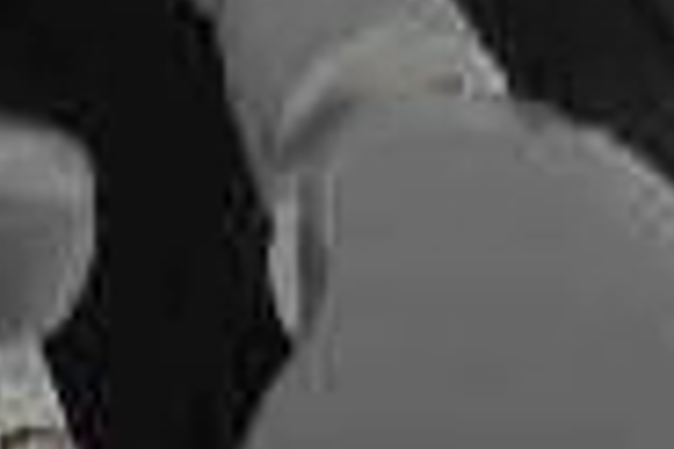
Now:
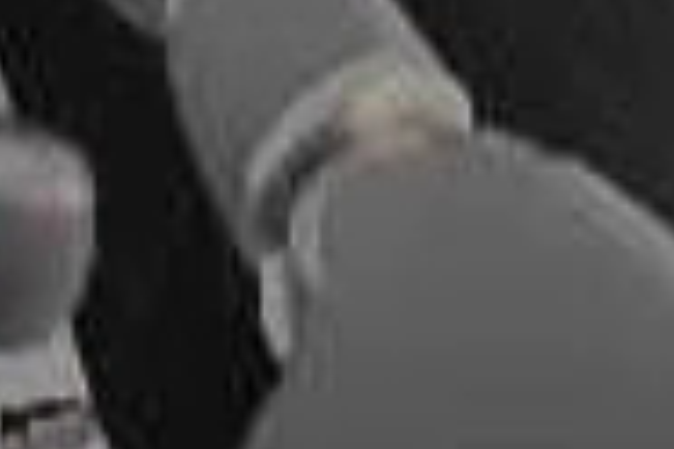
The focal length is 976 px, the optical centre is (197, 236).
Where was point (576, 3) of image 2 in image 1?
out of view
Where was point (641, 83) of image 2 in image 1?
out of view
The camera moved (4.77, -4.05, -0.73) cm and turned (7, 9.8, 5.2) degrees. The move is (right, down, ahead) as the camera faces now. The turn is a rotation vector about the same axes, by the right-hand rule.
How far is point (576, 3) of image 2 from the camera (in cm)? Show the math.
Match in image 1: out of view, so can't triangulate
Depth by eye: about 147.5 cm
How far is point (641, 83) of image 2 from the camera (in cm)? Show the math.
Match in image 1: out of view, so can't triangulate
Depth by eye: about 154.4 cm
